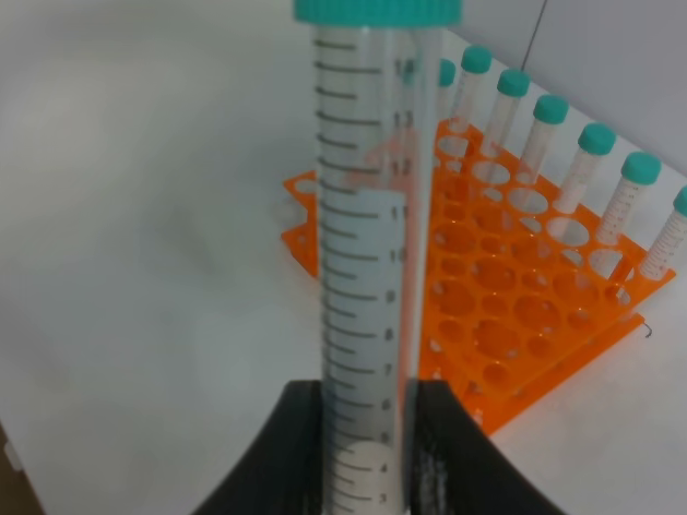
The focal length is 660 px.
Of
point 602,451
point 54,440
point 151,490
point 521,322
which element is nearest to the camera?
point 54,440

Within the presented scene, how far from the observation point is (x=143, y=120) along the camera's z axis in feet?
1.842

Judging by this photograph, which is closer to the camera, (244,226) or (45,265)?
(45,265)

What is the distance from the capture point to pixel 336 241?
0.311 ft

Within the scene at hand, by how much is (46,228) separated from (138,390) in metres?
0.153

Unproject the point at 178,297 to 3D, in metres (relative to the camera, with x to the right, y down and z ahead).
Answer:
(-0.108, 0.026, 0.433)

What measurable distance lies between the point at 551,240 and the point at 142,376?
0.897ft

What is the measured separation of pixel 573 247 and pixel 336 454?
1.204ft

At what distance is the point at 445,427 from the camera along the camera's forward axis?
9.7 cm

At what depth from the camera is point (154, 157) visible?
530 mm

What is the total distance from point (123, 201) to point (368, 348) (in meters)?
0.428

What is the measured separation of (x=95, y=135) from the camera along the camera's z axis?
0.539 metres

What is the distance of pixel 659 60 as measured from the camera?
582mm

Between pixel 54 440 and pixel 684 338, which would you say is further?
pixel 684 338

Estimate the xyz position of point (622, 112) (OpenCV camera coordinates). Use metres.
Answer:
(0.262, -0.136, 0.628)

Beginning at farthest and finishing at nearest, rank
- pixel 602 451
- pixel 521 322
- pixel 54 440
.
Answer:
pixel 521 322, pixel 602 451, pixel 54 440

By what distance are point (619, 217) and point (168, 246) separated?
303mm

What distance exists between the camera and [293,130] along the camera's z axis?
581 mm

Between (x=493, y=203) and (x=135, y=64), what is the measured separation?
36.7 centimetres

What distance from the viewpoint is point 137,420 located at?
14.47 inches

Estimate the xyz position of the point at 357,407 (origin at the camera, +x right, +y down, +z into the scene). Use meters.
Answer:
(0.002, 0.024, 0.103)

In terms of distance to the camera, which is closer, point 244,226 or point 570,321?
point 570,321

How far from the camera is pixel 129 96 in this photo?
1.912ft
